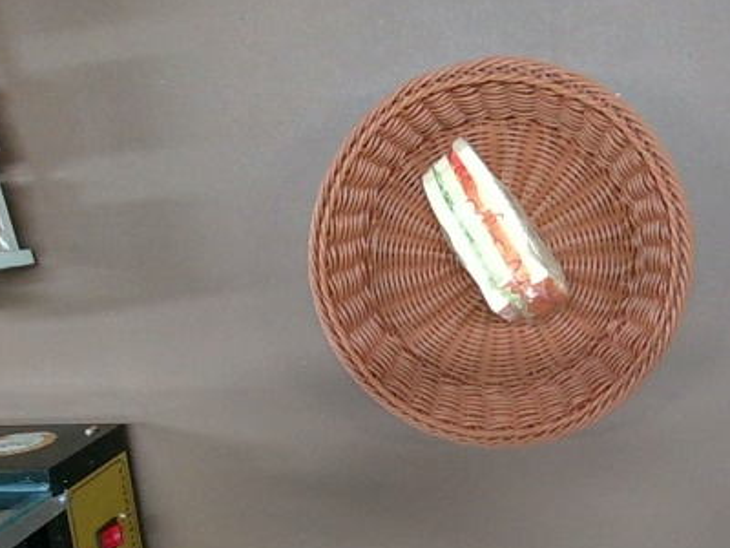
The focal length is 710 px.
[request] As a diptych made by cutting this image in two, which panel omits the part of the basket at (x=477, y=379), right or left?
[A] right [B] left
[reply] B
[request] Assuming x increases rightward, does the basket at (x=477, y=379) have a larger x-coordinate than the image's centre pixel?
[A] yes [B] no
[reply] A
